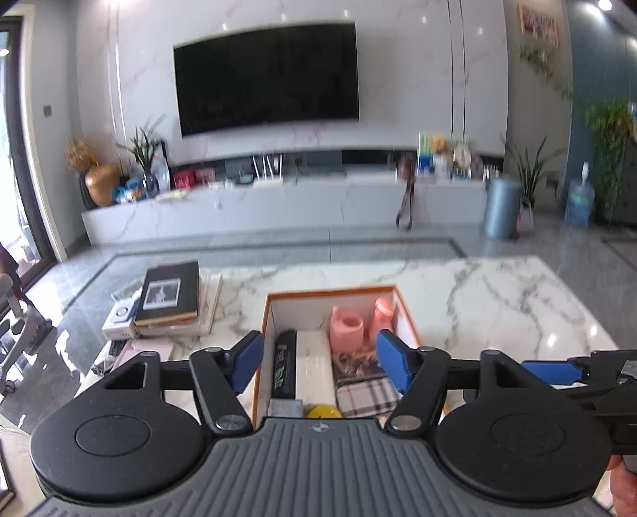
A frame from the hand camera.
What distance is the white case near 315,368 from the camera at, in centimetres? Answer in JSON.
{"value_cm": 44.1}

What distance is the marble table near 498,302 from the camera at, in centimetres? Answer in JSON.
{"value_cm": 58.6}

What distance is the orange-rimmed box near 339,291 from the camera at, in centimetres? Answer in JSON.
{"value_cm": 47.8}

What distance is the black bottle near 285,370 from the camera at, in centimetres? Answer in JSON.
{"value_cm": 43.3}

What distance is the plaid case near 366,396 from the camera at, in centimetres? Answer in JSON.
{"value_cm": 39.7}

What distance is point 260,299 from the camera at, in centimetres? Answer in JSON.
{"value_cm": 65.3}

